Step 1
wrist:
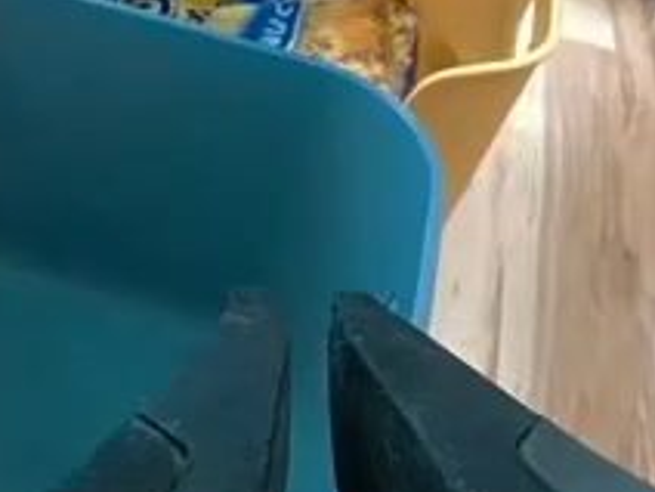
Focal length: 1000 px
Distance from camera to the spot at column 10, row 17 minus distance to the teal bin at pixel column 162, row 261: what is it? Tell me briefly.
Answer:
Approximately -3.7 centimetres.
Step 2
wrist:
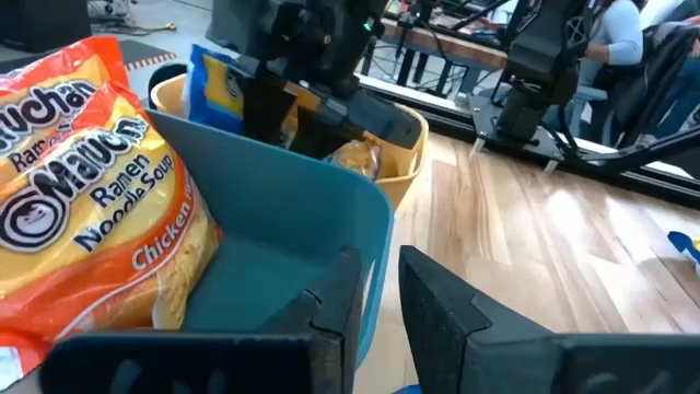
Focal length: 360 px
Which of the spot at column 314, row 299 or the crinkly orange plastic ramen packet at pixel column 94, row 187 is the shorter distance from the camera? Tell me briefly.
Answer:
The spot at column 314, row 299 is nearer.
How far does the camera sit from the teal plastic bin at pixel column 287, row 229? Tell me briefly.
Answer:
23.9 centimetres from the camera.
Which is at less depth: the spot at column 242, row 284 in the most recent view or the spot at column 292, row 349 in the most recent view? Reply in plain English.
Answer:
The spot at column 292, row 349 in the most recent view, I think.
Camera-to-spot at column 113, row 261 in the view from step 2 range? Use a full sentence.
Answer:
The camera is 14.6 centimetres from the spot at column 113, row 261 in the view from step 2.
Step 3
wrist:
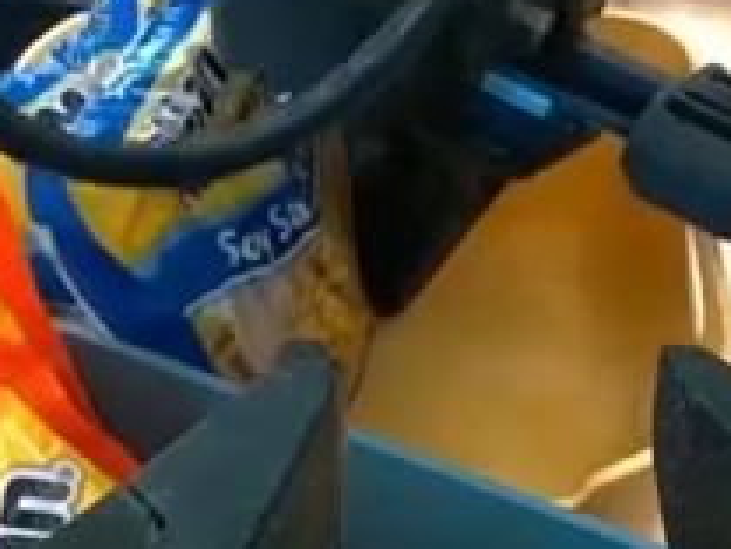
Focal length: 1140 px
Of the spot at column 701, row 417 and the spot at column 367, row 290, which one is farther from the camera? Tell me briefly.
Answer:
It's the spot at column 367, row 290.
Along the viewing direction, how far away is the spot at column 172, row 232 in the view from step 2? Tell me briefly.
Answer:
Estimated at 17.6 centimetres.
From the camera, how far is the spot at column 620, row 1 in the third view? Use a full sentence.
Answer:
The camera is 50.5 centimetres from the spot at column 620, row 1 in the third view.
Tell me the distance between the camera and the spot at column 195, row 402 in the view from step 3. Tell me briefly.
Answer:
That's 23.3 centimetres.
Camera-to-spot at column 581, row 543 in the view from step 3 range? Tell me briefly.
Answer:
Its depth is about 21.8 centimetres.
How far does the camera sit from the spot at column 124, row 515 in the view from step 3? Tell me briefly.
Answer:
Around 7.2 centimetres.
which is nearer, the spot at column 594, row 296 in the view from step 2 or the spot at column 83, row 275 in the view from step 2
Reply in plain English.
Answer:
The spot at column 83, row 275 in the view from step 2, by the look of it.
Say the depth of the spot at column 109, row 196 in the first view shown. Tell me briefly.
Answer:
23.9 centimetres from the camera.
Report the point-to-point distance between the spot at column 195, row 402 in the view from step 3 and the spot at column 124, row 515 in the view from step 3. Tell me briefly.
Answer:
16.3 centimetres
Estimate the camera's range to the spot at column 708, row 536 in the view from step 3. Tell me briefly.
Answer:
Its depth is about 9.0 centimetres.
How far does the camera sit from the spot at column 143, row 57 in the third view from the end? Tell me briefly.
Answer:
Roughly 21.3 centimetres from the viewpoint.
